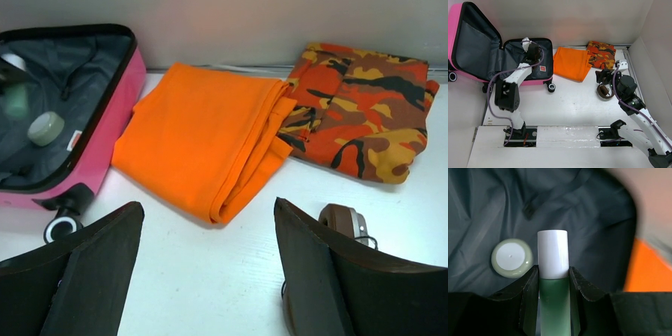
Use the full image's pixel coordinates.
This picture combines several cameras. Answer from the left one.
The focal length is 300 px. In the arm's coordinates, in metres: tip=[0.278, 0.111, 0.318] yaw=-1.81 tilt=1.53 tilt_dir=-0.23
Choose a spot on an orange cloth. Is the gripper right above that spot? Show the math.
Orange cloth: pixel (201, 144)
Spot straight below the gripper: (254, 320)
Offset right in the image ≈ -0.068 m
Offset up in the image ≈ 0.276 m
Image right, in the arm's axes = (cos(yaw), sin(yaw)) = (cos(-1.81), sin(-1.81)) = (-0.237, -0.972)
Image up, in the arm's axes = (-sin(yaw), cos(yaw)) = (0.972, -0.237)
Move = offset right × image right + offset up × image up = -0.068 × (-0.237, -0.972) + 0.276 × (0.972, -0.237) = (0.284, 0.001) m
Goal = tip + move = (0.278, 0.111) + (0.284, 0.001) = (0.562, 0.112) m
Distance to move = √(0.284² + 0.001²) = 0.284 m
Lined up (within 0.02 m)? 0.284 ≥ 0.02, so no
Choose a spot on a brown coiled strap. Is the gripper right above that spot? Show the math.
Brown coiled strap: pixel (345, 220)
Spot straight below the gripper: (254, 320)
Offset right in the image ≈ 0.125 m
Offset up in the image ≈ 0.094 m
Image right, in the arm's axes = (cos(yaw), sin(yaw)) = (cos(-1.81), sin(-1.81)) = (-0.237, -0.972)
Image up, in the arm's axes = (-sin(yaw), cos(yaw)) = (0.972, -0.237)
Move = offset right × image right + offset up × image up = 0.125 × (-0.237, -0.972) + 0.094 × (0.972, -0.237) = (0.062, -0.144) m
Goal = tip + move = (0.278, 0.111) + (0.062, -0.144) = (0.340, -0.033) m
Distance to move = √(0.062² + (-0.144)²) = 0.157 m
Lined up (within 0.02 m)? 0.157 ≥ 0.02, so no
